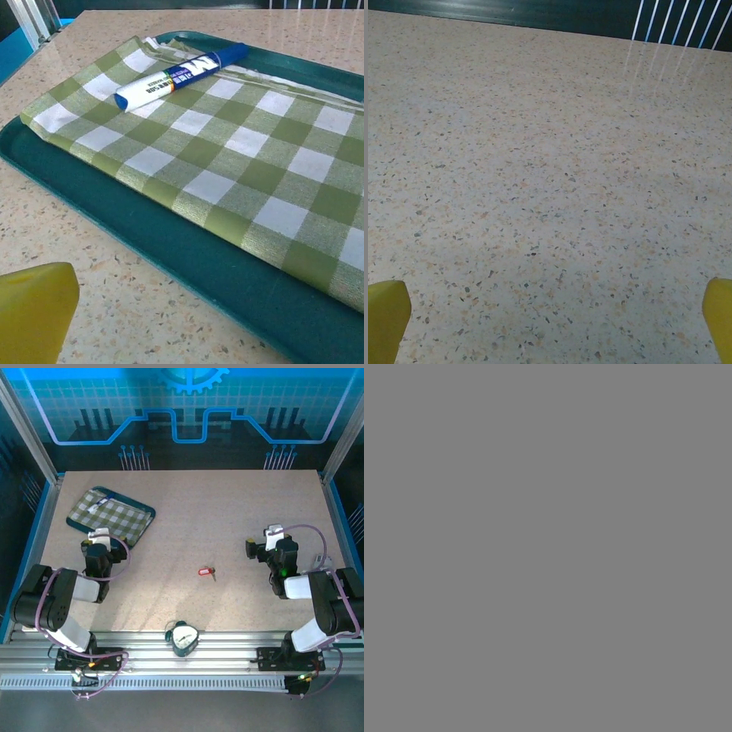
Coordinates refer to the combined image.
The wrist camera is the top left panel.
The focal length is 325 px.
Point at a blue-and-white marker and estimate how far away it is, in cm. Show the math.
Location: (180, 75)
Edge pixels: (177, 65), (186, 85)
Span in pixels = √((186 - 177)² + (85 - 65)²) = 22 px
Real span ≈ 1.8 cm
Depth = focal length · real span / span in pixels = 325 · 1.8 / 22 = 26.6 cm
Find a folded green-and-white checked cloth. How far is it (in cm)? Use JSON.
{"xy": [281, 156], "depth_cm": 21.8}
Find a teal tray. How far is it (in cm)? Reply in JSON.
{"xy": [215, 277], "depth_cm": 16.3}
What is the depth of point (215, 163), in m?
0.215
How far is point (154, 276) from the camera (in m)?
0.172
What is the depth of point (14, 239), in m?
0.193
